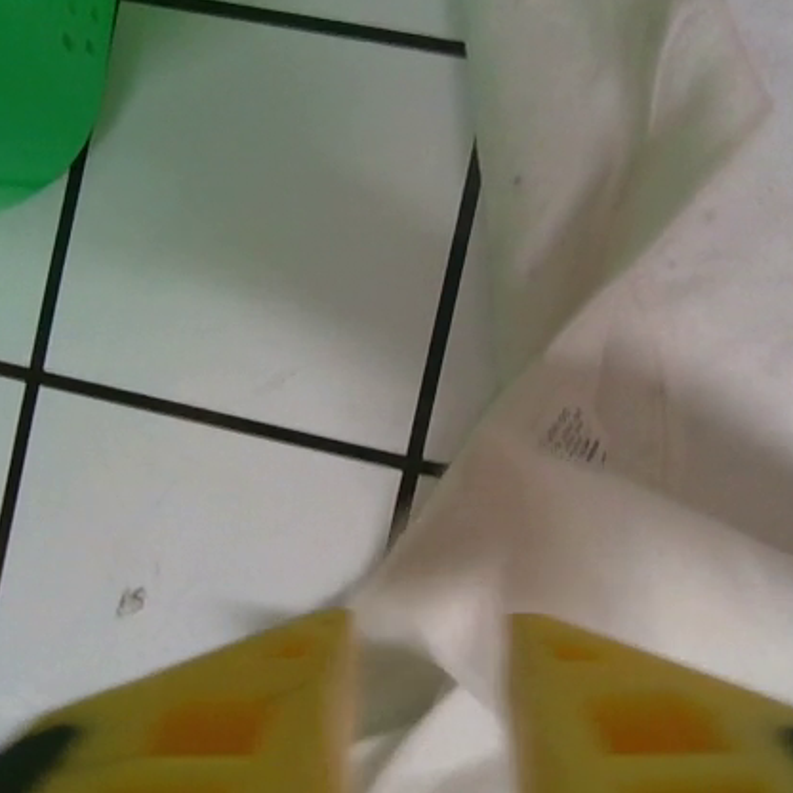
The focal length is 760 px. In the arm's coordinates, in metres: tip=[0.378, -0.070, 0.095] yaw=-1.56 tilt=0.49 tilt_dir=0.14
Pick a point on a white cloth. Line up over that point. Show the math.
White cloth: at (736, 466)
Going straight down, the gripper lands at: (451, 530)
Error right in the picture ≈ 0.065 m
Error up in the picture ≈ 0.015 m
Picture right, in the arm's axes = (cos(yaw), sin(yaw)) = (cos(-1.56), sin(-1.56)) = (0.011, -1.000)
Picture up, in the arm's axes = (-sin(yaw), cos(yaw)) = (1.000, 0.011)
Move = error right × picture right + error up × picture up = 0.065 × (0.011, -1.000) + 0.015 × (1.000, 0.011) = (0.016, -0.065) m
New position = tip + move = (0.378, -0.070) + (0.016, -0.065) = (0.394, -0.135) m
Length of the move = √(0.016² + (-0.065)²) = 0.067 m
Lined up before moving (within 0.02 m)? 0.067 ≥ 0.02, so no
